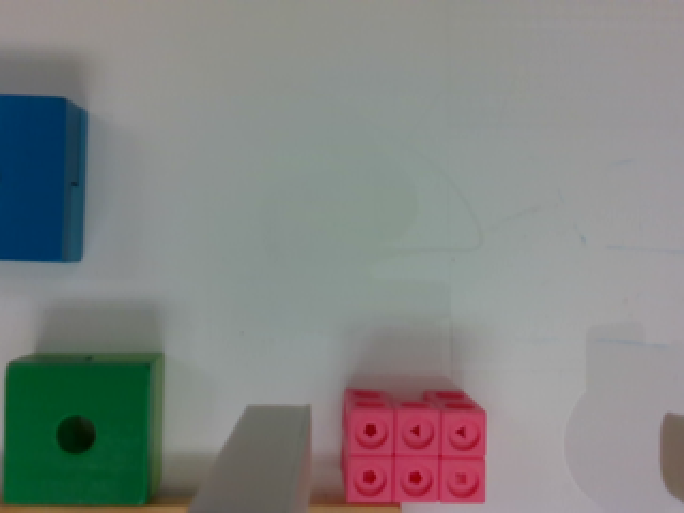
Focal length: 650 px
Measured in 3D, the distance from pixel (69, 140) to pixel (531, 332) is 0.229 m.
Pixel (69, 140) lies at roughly 0.285 m from the camera.
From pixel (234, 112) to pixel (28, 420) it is 0.162 m.
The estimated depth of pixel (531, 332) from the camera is 0.320 m.
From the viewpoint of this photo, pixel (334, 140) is 0.314 m away.
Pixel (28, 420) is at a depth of 0.278 m.
